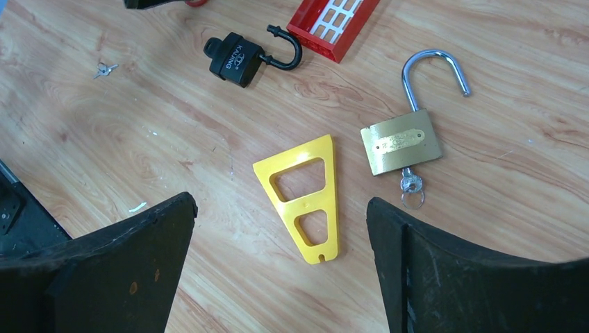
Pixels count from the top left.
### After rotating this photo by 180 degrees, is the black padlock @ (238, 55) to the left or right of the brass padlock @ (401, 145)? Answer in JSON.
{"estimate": "right"}

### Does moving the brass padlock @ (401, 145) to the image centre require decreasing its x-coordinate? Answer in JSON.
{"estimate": "yes"}

